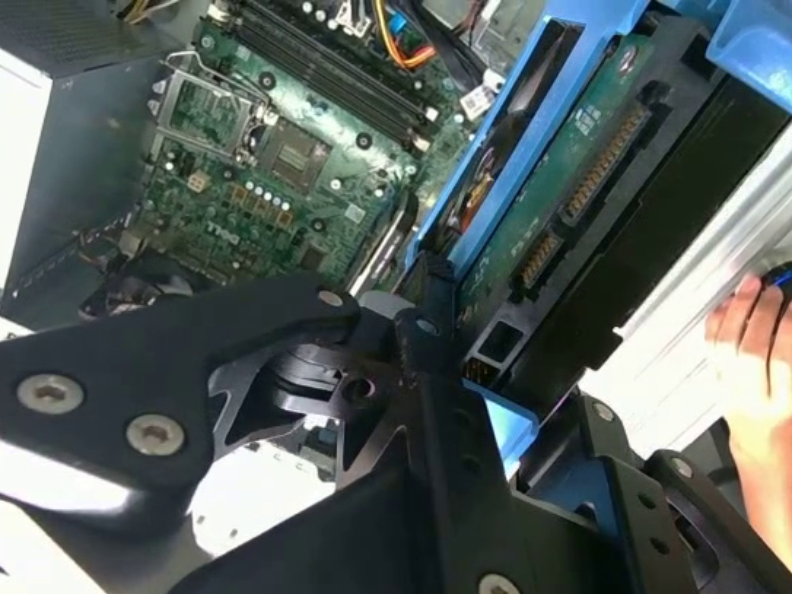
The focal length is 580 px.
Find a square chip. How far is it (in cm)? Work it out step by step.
Location: (293, 153)
Endpoints: (267, 141), (319, 170)
Size in the image = √((319 - 267)² + (170 - 141)²) = 60 px
Physical size ≈ 4.1 cm
Depth = focal length × physical size / size in the image = 580 × 4.1 / 60 = 39.6 cm
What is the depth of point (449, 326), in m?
0.125
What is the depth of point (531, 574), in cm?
6.9
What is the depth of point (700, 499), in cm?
11.0
